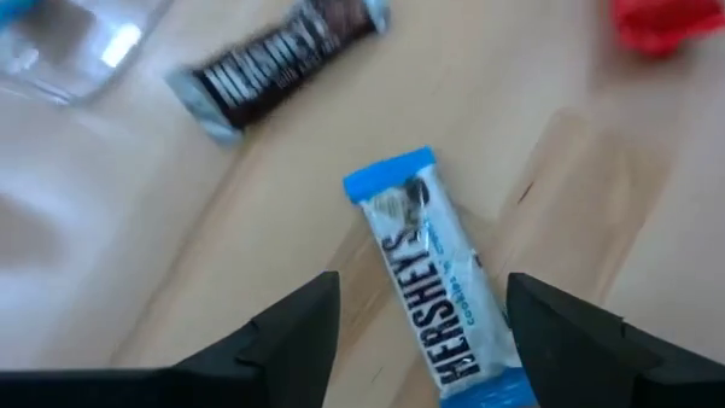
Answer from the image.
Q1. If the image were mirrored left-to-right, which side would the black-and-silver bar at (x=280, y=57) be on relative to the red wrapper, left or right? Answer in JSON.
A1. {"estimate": "right"}

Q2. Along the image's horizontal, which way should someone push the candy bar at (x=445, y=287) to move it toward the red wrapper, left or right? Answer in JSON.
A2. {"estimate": "right"}

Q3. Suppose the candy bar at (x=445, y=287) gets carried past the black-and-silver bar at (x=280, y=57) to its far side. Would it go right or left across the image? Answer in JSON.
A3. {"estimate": "left"}

